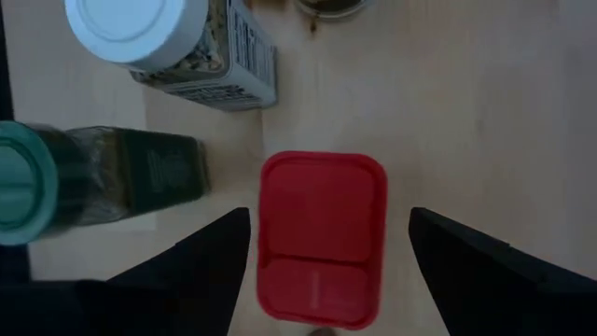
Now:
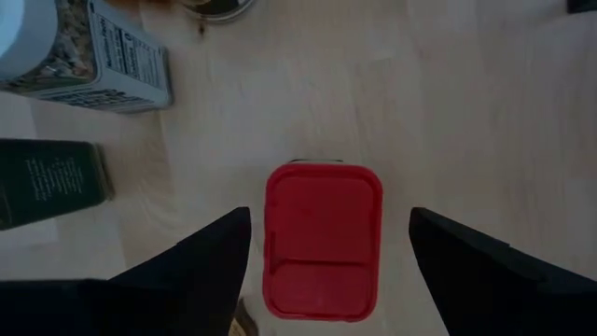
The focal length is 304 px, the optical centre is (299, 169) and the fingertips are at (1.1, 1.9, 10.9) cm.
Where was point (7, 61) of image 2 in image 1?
[161, 51]
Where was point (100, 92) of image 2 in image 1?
[222, 88]
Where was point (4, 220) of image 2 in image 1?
[129, 208]
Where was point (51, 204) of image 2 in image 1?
[162, 196]
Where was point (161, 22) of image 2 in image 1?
[272, 20]
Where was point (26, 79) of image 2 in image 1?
[166, 72]
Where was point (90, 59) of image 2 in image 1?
[224, 53]
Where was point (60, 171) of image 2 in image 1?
[171, 164]
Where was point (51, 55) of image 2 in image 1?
[194, 48]
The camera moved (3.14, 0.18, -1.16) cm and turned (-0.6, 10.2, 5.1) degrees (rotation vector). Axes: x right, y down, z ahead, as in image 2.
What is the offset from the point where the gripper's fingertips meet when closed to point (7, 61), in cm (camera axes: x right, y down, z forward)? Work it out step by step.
In image 1: (161, 51)
Lens distortion: small
Corrected for the turn = (161, 51) rotated by (0.6, -10.2, -5.1) degrees = (77, 51)
Parallax in x = 77 - 7 = 70 px
Pixels from centre = 77 - 299 = -222 px
Depth = (focal length × move right - pixels from centre × move ahead) / parallax = (304 × 3.14 - (-222) × (-1.16)) / 70 = (954.56 - 257.52) / 70 = 697.04 / 70 = 10.0 cm
Right of the camera = (x - centre x) × depth / focal length = (7 - 299) × 10.0 / 304 = -9.6 cm
Down from the camera = (y - centre y) × depth / focal length = (61 - 169) × 10.0 / 304 = -3.6 cm
Offset = (right, down, depth) - fingertips = (-9.6, -3.6, 10.0) - (1.1, 1.9, 10.9) = (-10.7, -5.5, -0.9) cm
Would closing now pinch that exact spot? no
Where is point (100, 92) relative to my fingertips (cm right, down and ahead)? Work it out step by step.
In image 1: (222, 88)
Lens distortion: small
Corrected for the turn = (222, 88) rotated by (0.6, -10.2, -5.1) degrees = (153, 89)
Parallax in x = 153 - 100 = 53 px
Pixels from centre = 153 - 299 = -146 px
Depth = (focal length × move right - pixels from centre × move ahead) / parallax = (304 × 3.14 - (-146) × (-1.16)) / 53 = (954.56 - 169.36) / 53 = 785.2 / 53 = 14.8 cm
Right of the camera = (x - centre x) × depth / focal length = (100 - 299) × 14.8 / 304 = -9.7 cm
Down from the camera = (y - centre y) × depth / focal length = (92 - 169) × 14.8 / 304 = -3.7 cm
Offset = (right, down, depth) - fingertips = (-9.7, -3.7, 14.8) - (1.1, 1.9, 10.9) = (-10.8, -5.6, 3.9) cm
Would closing now pinch that exact spot? no
